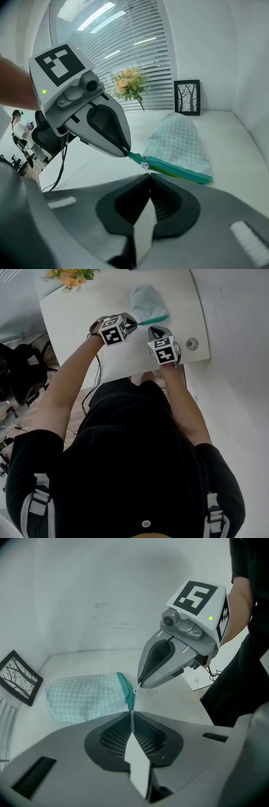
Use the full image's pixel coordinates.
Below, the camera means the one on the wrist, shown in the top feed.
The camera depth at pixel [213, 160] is 14.7 cm.
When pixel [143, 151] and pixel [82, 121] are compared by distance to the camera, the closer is pixel [82, 121].
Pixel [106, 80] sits 51.6 cm from the camera.
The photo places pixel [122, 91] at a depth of 35.2 cm.
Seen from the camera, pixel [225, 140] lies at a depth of 16.7 cm.
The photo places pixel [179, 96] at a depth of 32.6 cm.
